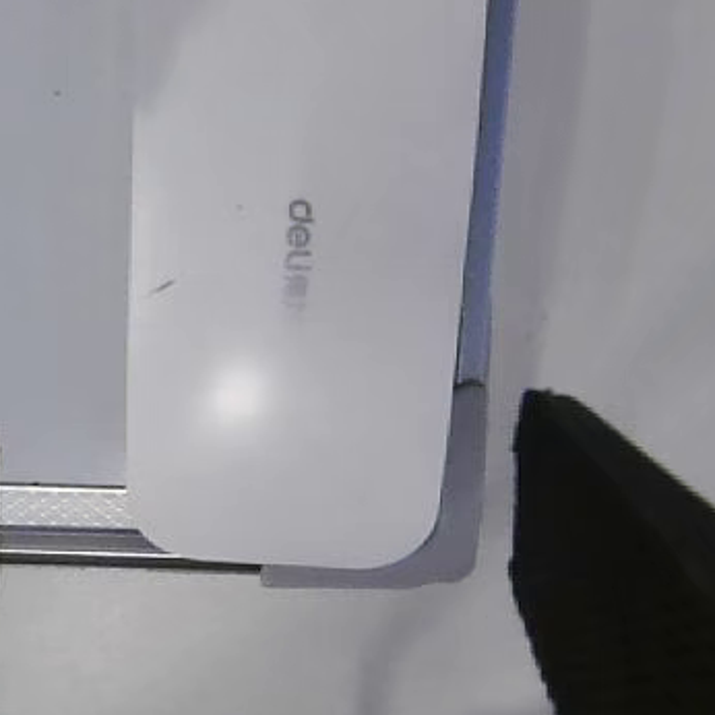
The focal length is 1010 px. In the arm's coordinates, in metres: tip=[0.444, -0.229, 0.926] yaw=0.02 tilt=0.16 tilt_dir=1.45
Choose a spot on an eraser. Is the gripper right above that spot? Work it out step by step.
Eraser: at (302, 215)
Going straight down, the gripper lands at: (236, 296)
Gap right in the image ~ 0.012 m
Gap up in the image ~ 0.015 m
Image right, in the arm's axes = (cos(yaw), sin(yaw)) = (cos(0.02), sin(0.02)) = (1.000, 0.020)
Image up, in the arm's axes = (-sin(yaw), cos(yaw)) = (-0.020, 1.000)
Move = gap right * image right + gap up * image up = 0.012 * (1.000, 0.020) + 0.015 * (-0.020, 1.000) = (0.012, 0.015) m
Target = tip + move = (0.444, -0.229) + (0.012, 0.015) = (0.456, -0.214) m
Length of the move = sqrt(0.012**2 + 0.015**2) = 0.019 m
Lined up (within 0.02 m)? 0.019 < 0.02, so yes
